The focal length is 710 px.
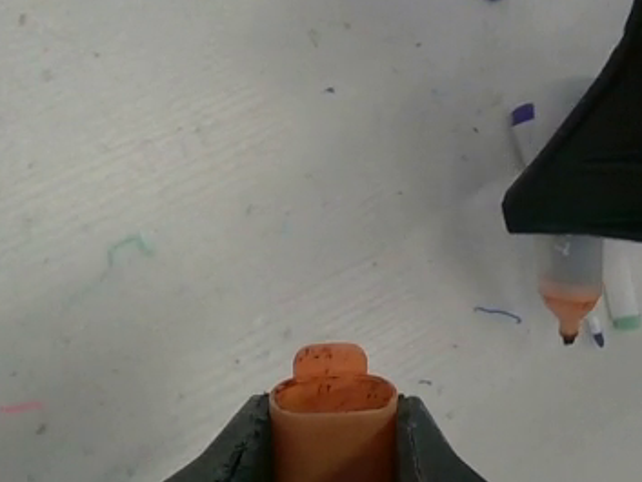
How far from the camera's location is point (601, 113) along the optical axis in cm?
20.4

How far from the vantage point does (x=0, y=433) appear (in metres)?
0.231

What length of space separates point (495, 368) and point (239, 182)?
0.431 feet

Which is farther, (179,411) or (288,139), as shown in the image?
(288,139)

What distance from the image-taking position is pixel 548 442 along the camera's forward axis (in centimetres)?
30.0

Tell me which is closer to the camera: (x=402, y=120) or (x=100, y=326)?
(x=100, y=326)

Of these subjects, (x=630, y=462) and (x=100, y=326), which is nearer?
(x=100, y=326)

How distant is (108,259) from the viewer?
246mm

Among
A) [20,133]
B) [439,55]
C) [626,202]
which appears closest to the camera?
[626,202]

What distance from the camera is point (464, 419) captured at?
0.287 m

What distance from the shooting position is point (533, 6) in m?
0.316

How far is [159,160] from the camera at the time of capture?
10.04 inches

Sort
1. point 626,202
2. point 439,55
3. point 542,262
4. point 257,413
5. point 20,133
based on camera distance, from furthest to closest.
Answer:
point 439,55 > point 542,262 > point 20,133 > point 626,202 > point 257,413

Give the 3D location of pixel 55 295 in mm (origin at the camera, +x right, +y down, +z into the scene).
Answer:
(-87, 18, 240)

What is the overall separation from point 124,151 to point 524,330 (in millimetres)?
177

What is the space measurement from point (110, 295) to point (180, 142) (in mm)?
59

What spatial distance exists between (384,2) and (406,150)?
0.196 feet

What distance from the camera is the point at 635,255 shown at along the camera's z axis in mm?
325

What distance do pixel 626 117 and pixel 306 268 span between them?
125mm

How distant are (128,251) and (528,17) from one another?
19.9 centimetres

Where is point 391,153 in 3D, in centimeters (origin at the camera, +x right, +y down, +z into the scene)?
(2.9, -3.5, 28.6)

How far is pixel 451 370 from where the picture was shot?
0.287m

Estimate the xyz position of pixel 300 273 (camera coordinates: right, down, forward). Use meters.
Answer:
(-0.007, 0.013, 0.269)
